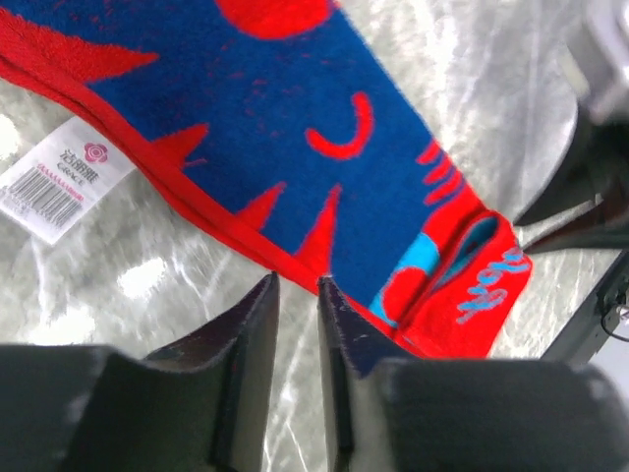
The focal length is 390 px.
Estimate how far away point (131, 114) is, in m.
0.155
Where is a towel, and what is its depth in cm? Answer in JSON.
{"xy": [257, 110], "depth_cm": 18.3}
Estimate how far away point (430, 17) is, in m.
0.232
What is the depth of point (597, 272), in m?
0.476
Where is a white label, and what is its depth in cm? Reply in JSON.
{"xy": [53, 186], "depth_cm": 15.2}
